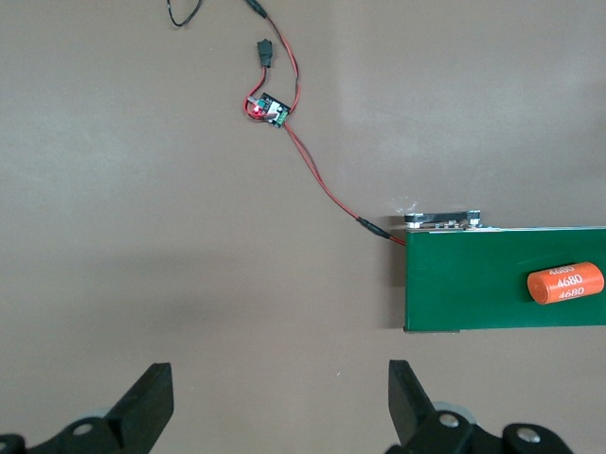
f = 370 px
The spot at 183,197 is 0.0 centimeters above the table.
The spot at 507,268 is 7.1 centimeters above the table.
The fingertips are 43.4 centimeters off the table.
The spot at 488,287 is 7.1 centimeters above the table.
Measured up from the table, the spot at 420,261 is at 6.8 centimeters.
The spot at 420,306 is 6.9 centimeters above the table.
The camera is 58.9 centimeters above the table.
